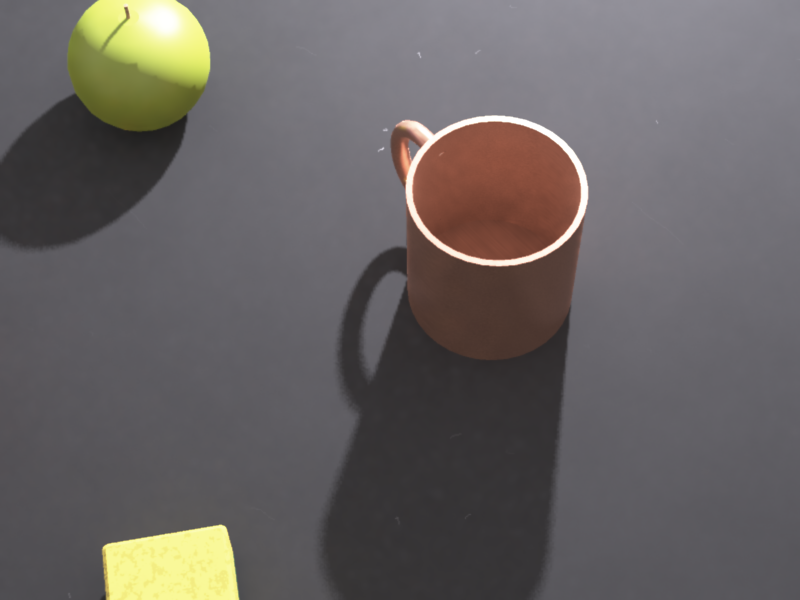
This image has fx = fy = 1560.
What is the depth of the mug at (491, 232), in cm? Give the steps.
Real span: about 13.0 cm
Edges: (486, 117), (498, 359)
Span in pixels = sqrt((498 - 486)^2 + (359 - 117)^2) = 242 px
Distance from the camera = focal length * real span / span in pixels = 1560 * 13.0 / 242 = 83.8 cm
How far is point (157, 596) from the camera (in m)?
0.74
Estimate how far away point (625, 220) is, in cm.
88.4
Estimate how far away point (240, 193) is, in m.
0.90
